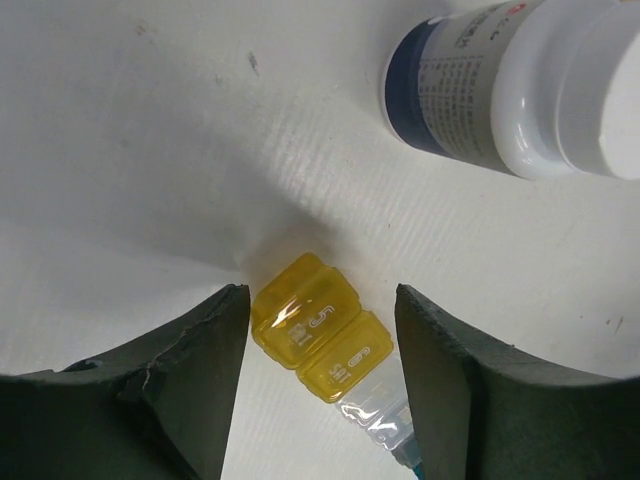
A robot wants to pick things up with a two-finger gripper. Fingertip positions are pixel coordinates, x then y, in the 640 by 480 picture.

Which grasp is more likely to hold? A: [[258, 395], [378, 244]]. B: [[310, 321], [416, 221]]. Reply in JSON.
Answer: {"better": "A", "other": "finger_hits_object"}

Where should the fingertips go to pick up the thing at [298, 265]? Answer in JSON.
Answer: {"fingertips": [[258, 367], [368, 269]]}

